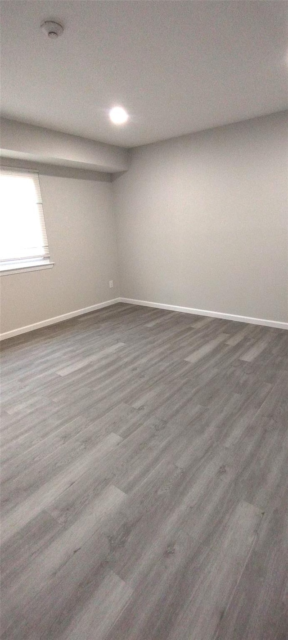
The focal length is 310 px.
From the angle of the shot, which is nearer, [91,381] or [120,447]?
[120,447]

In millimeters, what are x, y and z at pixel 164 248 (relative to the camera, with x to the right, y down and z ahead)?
(318, -1089, 4664)

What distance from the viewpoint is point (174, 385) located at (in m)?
2.58

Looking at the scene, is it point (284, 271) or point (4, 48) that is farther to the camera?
point (284, 271)

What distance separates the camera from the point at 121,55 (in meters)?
2.04

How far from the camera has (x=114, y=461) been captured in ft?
5.92

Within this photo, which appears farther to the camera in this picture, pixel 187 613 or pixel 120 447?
pixel 120 447

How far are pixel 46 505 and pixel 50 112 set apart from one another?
130 inches

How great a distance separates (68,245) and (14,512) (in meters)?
3.71

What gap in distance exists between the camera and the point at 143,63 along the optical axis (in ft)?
7.07

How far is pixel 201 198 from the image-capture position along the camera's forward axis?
4.08 metres

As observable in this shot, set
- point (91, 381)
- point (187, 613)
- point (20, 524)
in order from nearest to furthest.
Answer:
point (187, 613) < point (20, 524) < point (91, 381)

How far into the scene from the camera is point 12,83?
2338 millimetres

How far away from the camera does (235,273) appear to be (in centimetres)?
401

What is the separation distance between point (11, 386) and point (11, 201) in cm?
235

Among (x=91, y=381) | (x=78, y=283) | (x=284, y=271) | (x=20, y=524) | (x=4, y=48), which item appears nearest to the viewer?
(x=20, y=524)

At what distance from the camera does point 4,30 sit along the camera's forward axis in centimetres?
173

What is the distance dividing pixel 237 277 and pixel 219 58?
7.72ft

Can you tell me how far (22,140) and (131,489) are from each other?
11.4 feet

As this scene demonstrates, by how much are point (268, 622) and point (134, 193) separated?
16.0ft

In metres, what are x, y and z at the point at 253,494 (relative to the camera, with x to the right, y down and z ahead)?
(0.55, 0.87, 1.53)

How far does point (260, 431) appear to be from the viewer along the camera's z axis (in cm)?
196

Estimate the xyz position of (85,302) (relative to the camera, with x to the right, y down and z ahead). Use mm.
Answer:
(-953, -280, 5012)
